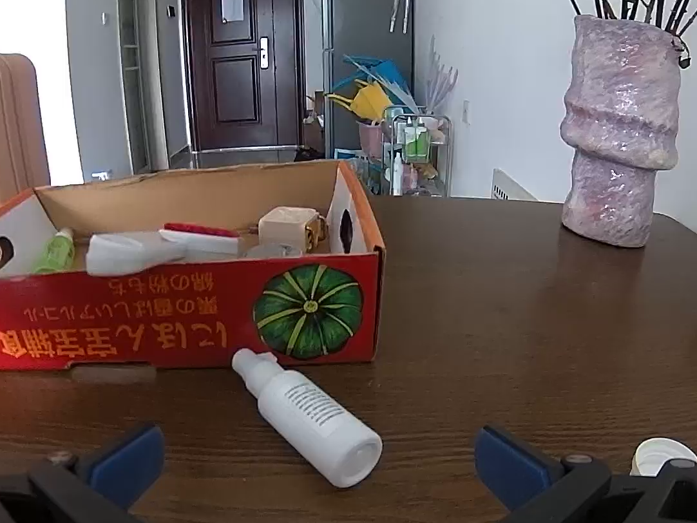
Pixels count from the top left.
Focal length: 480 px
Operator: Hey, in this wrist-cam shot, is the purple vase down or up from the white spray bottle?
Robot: up
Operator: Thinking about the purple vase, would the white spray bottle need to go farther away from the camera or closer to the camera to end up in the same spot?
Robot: farther
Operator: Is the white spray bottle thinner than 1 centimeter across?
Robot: no
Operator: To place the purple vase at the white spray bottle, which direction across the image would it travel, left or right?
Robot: left
